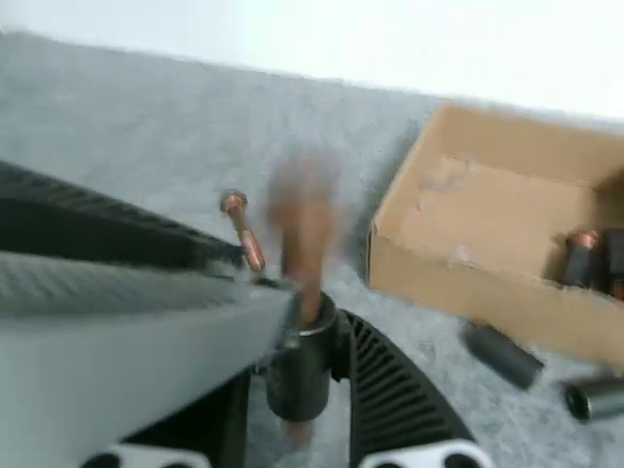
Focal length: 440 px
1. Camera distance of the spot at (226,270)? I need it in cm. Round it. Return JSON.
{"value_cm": 11}
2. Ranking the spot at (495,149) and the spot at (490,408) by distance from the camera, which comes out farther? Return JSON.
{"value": "spot at (495,149)"}
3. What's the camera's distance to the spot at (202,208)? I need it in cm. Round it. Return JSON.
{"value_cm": 35}
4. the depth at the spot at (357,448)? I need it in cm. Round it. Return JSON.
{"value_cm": 8}
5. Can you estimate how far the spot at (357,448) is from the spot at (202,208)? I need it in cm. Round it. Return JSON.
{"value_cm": 30}
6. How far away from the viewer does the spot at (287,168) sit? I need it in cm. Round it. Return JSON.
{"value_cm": 39}
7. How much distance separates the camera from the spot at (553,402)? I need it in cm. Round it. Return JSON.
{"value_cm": 22}
